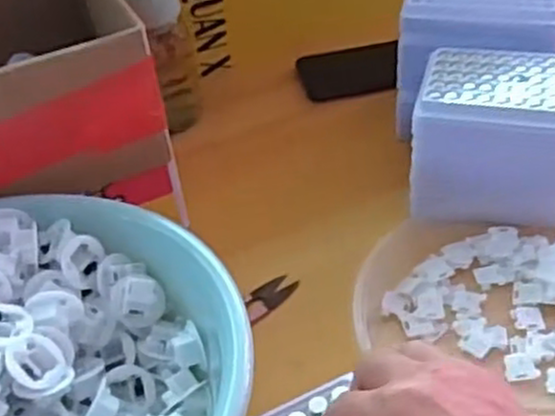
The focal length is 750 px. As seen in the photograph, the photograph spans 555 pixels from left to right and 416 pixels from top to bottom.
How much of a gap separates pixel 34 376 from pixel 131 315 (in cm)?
7.5

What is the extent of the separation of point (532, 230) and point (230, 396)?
0.318 meters

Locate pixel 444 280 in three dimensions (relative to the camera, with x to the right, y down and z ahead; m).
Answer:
(0.129, 0.056, 0.568)

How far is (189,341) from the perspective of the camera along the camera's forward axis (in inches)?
18.55

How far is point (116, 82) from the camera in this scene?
56.5 cm

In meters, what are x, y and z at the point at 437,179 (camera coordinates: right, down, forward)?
(0.130, -0.023, 0.601)

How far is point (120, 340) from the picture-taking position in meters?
0.499

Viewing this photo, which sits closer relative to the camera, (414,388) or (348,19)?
(414,388)

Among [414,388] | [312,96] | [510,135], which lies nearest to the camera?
[414,388]

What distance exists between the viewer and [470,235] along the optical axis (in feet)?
1.961

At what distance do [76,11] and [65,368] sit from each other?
45.1 centimetres

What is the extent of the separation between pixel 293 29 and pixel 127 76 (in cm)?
74.3

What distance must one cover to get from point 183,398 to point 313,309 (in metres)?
0.147

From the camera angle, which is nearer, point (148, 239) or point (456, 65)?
point (148, 239)

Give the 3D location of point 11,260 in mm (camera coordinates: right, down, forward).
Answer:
(-173, 35, 497)

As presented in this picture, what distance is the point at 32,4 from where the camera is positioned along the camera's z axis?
796mm

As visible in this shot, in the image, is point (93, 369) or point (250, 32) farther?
point (250, 32)

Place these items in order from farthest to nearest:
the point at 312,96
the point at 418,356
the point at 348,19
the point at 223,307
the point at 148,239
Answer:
the point at 348,19 > the point at 312,96 > the point at 148,239 > the point at 223,307 > the point at 418,356

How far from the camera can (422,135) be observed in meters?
0.588

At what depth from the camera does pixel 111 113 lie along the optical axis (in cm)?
57.6

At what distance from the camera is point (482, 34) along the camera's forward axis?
638 millimetres

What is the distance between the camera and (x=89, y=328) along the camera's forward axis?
49.0 centimetres

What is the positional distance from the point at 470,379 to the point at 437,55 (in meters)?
0.345
